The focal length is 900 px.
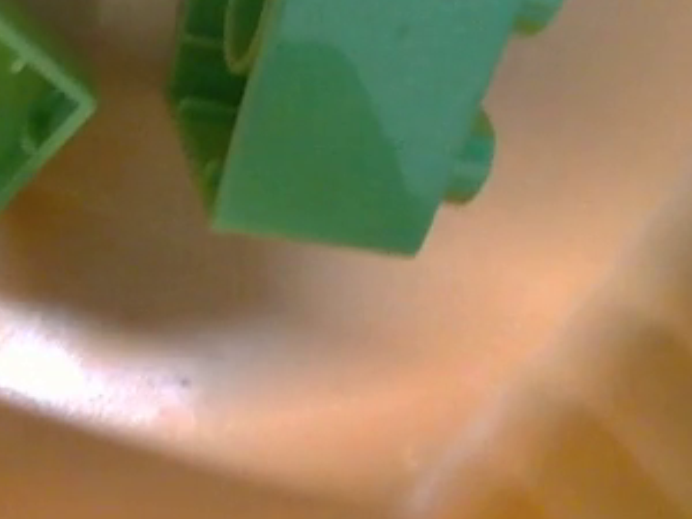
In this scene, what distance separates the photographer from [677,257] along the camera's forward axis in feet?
0.407

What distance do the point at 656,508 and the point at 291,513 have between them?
5.1 cm

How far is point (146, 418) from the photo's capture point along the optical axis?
119 mm

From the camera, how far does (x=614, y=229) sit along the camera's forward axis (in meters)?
0.126

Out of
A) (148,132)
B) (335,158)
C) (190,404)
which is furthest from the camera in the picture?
(190,404)

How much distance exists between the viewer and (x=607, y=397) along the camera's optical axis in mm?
125

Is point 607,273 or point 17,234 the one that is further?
point 607,273

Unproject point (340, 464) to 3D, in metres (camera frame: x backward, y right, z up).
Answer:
(-0.133, -0.001, -0.030)

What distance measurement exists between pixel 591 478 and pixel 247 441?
1.82 inches

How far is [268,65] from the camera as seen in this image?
0.221ft

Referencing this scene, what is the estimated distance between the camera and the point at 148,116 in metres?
0.099

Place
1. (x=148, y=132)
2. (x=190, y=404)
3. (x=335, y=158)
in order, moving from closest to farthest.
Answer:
1. (x=335, y=158)
2. (x=148, y=132)
3. (x=190, y=404)

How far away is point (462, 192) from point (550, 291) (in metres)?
0.052

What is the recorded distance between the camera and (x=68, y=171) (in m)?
0.100

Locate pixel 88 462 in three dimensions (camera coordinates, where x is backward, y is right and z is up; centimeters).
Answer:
(-12.0, -3.5, -2.8)

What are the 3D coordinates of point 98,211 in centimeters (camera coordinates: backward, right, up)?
(-10.3, -2.9, 0.6)

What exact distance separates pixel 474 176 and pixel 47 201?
0.050 meters

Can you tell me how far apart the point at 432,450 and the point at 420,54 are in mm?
80

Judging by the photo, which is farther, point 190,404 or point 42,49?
point 190,404

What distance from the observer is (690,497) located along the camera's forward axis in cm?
11.1

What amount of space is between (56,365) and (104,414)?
1.0cm

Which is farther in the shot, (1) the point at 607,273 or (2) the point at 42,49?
(1) the point at 607,273

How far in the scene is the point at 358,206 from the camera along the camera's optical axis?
0.248 ft
